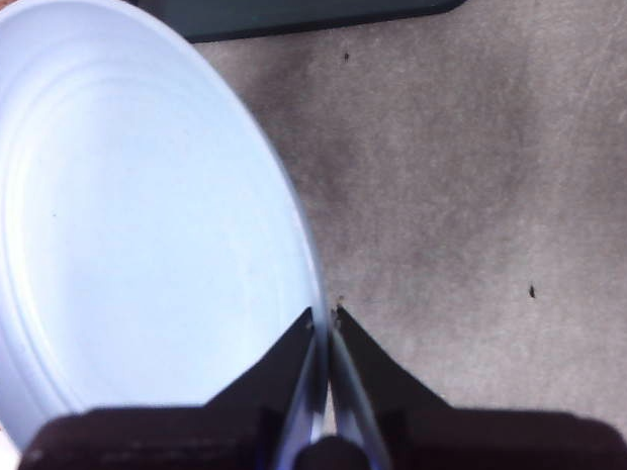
Which lies at the greater depth: the blue-grey plate at 124,221 or pixel 335,143? The more distant is pixel 335,143.
I want to know how far pixel 554,324 is from the blue-grey plate at 124,221. About 19 cm apart.
Using depth, how far is pixel 614,244 from pixel 41,406? Just about 27 cm.
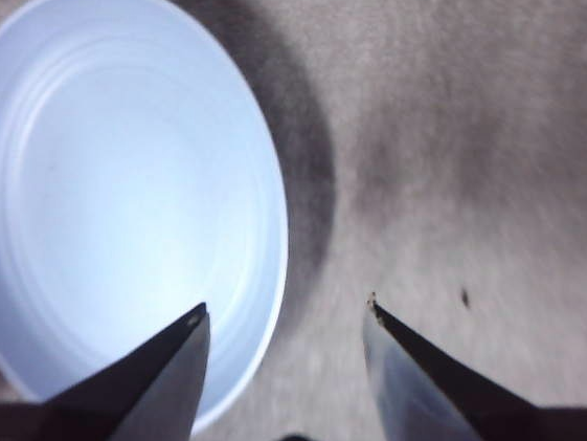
Which lies at the greater depth: pixel 127,423 or the blue-grey plate at 113,204? The more distant is the blue-grey plate at 113,204.
I want to know how far pixel 127,423 is from the blue-grey plate at 113,204. About 18 cm apart.
Using depth, how far is pixel 140,410 from pixel 238,334? Just about 12 cm.
